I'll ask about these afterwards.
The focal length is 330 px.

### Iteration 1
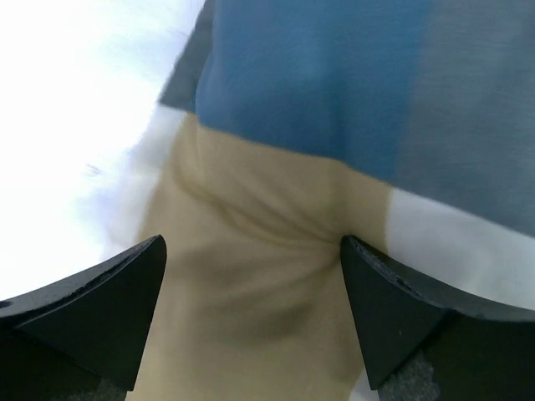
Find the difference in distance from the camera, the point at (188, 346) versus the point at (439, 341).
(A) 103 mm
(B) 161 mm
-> (A) 103 mm
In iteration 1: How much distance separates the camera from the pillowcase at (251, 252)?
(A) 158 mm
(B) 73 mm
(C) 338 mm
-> (A) 158 mm

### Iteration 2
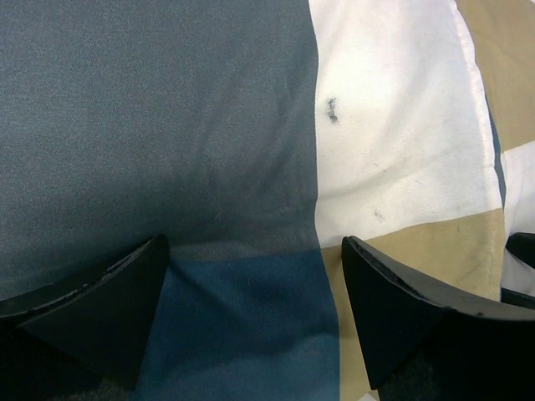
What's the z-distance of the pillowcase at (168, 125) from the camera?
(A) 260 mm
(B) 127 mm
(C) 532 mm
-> (B) 127 mm
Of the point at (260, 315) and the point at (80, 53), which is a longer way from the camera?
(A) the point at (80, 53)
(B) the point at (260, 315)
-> (B) the point at (260, 315)
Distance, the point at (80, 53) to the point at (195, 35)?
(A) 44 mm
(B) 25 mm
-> (A) 44 mm

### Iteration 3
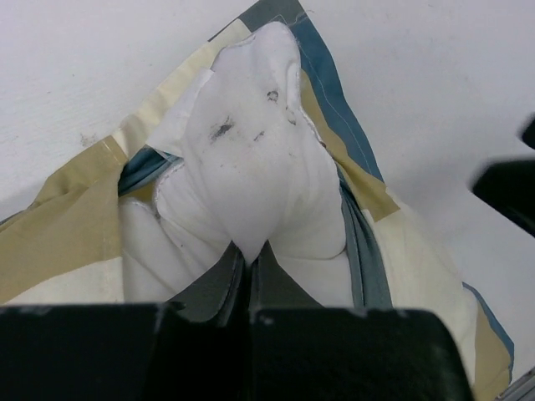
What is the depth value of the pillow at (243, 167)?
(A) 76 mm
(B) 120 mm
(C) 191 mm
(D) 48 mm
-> (B) 120 mm
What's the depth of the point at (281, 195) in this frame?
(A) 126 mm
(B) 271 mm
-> (A) 126 mm
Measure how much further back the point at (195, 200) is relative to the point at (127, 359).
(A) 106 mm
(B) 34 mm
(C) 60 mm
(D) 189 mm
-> (A) 106 mm
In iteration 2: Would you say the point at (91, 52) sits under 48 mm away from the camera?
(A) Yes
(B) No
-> (B) No
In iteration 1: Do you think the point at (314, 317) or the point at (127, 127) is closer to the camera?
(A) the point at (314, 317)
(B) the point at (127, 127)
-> (A) the point at (314, 317)
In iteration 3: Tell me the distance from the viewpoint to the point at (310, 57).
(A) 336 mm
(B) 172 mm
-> (A) 336 mm
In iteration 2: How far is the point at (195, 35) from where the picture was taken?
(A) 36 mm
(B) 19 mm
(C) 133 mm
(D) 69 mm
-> (C) 133 mm
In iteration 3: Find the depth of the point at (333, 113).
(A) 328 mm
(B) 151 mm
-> (A) 328 mm
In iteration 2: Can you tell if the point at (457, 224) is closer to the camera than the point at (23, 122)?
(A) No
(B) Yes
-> (A) No
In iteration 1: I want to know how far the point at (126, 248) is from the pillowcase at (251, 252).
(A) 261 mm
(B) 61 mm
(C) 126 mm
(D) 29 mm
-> (C) 126 mm
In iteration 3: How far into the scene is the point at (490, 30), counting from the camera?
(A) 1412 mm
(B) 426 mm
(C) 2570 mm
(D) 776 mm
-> (B) 426 mm
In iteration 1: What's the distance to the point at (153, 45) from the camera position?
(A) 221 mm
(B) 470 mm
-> (A) 221 mm
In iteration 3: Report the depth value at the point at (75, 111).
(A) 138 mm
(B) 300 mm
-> (B) 300 mm
